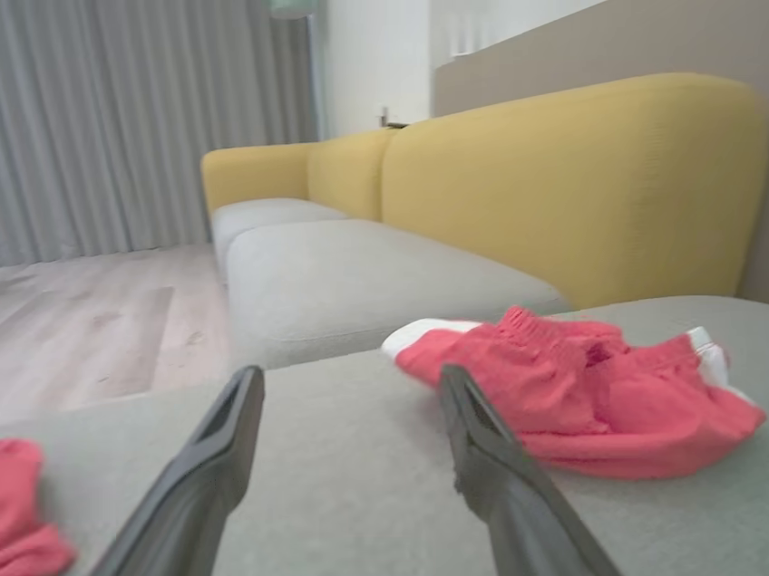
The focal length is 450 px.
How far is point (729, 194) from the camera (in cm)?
71.4
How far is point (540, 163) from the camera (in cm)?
86.6
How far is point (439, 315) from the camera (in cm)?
68.8
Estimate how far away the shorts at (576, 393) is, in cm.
27.3
